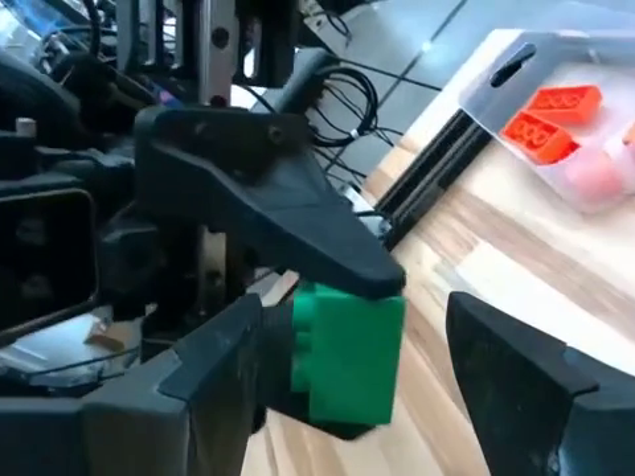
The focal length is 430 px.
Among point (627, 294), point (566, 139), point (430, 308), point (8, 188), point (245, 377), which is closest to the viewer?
point (245, 377)

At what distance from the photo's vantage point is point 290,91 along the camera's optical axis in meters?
0.814

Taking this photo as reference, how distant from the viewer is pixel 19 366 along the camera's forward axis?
508 mm

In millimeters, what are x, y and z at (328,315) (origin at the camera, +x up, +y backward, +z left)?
(-17, -93, -2)

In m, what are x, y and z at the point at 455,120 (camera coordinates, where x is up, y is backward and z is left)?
(0.158, -0.583, -0.187)

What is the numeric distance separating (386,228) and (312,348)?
0.483m

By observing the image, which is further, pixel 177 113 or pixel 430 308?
pixel 430 308

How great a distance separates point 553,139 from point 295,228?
1.262 ft

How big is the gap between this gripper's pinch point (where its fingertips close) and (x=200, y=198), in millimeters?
53

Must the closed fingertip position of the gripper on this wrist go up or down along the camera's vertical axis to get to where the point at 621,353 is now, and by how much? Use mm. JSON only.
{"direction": "down", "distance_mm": 64}

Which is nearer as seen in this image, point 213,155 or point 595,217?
point 213,155

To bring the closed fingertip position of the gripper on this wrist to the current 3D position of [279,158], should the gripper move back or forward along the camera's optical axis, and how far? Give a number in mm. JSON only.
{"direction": "forward", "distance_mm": 30}

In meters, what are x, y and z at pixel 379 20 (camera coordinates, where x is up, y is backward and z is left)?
(1.979, -3.905, -0.558)

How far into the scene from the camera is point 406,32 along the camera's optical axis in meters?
3.283

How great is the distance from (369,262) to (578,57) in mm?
512

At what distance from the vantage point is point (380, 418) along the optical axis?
94 mm

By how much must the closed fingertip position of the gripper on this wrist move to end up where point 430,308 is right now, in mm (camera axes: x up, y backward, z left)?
(-57, -356, -113)

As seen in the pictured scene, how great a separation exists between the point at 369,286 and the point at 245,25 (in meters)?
0.110

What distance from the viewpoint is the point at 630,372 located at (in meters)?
0.297

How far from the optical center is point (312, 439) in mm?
487

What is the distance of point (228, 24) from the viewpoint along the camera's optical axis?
134mm

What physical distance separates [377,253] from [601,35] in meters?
0.468

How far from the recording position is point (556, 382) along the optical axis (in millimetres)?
63

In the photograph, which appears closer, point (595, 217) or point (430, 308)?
point (595, 217)

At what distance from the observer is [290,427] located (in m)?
0.527

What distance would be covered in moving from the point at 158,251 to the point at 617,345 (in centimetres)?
32.8

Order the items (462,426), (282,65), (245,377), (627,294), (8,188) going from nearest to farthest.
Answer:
(245,377) → (8,188) → (282,65) → (627,294) → (462,426)
